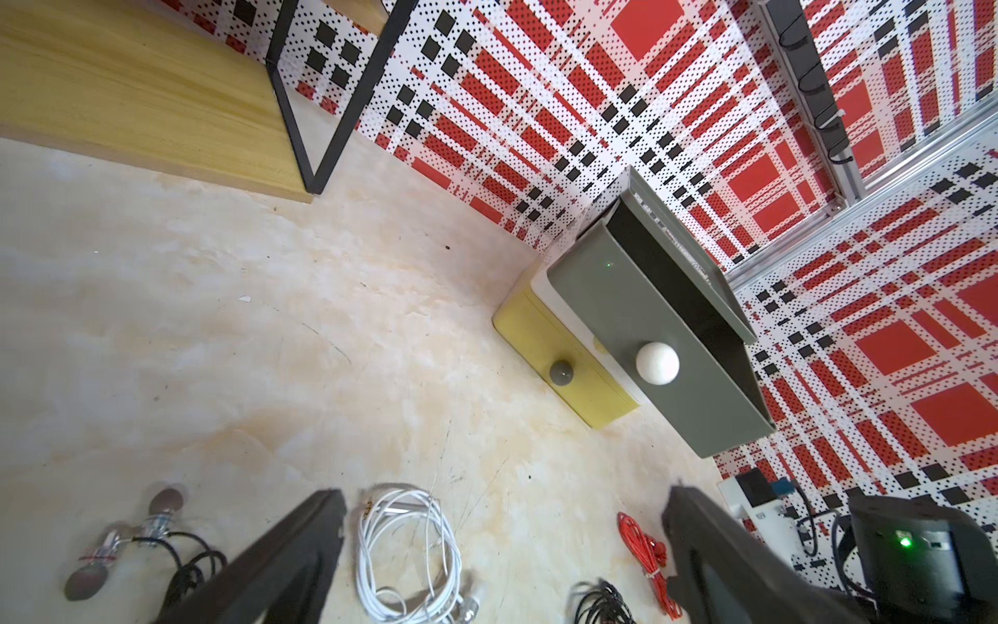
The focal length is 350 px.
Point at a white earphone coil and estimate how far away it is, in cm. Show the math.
Position in the image: (410, 546)
Edge pixels: (354, 553), (460, 553)
Apparent span = 460 − 354 = 106 px
Actual span ≈ 7.5 cm
Distance = focal length × actual span ÷ apparent span = 350 × 7.5 ÷ 106 = 24.8 cm
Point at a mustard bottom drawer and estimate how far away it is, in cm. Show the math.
Position in the image: (594, 394)
Edge pixels: (506, 299), (614, 419)
Apparent span = √((614 − 506)² + (419 − 299)²) = 161 px
Actual span ≈ 19.8 cm
Distance = focal length × actual span ÷ apparent span = 350 × 19.8 ÷ 161 = 43.0 cm
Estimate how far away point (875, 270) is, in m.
0.639
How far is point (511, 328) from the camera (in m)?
0.432
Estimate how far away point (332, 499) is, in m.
0.093
